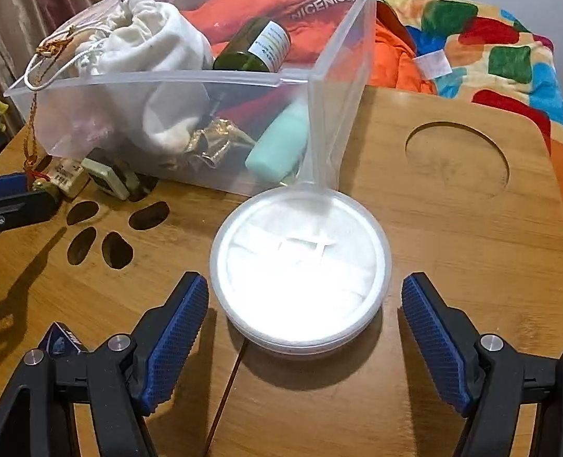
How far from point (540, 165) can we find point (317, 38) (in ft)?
0.619

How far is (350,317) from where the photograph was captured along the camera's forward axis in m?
0.097

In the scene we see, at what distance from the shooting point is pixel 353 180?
16.9cm

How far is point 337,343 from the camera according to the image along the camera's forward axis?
0.322 feet

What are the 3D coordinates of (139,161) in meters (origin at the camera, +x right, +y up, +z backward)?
(-0.087, 0.039, -0.179)

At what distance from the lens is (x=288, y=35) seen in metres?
0.196

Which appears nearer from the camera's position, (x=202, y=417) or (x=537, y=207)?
(x=202, y=417)

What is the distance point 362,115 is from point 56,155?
0.811ft

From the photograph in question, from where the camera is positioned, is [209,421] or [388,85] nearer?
[209,421]

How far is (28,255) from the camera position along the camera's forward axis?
165 millimetres

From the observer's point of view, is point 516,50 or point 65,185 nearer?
point 65,185

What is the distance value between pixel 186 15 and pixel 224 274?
0.246 metres

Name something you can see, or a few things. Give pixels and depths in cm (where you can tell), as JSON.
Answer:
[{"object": "white drawstring bag", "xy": [152, 50], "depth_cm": 13.8}, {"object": "mint tube", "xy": [277, 148], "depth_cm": 12.5}, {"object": "dark bottle", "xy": [256, 50], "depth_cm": 17.8}, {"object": "white round container", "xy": [300, 268], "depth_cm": 10.8}, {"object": "clear plastic bin", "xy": [339, 60]}, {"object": "colourful blanket", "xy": [490, 44], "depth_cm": 49.0}]

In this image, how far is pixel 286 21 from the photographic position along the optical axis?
8.36 inches

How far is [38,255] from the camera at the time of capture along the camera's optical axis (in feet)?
0.538

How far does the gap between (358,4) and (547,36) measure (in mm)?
1785

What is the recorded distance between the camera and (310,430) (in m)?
0.103

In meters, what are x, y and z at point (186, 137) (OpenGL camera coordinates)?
(-0.045, 0.042, -0.142)
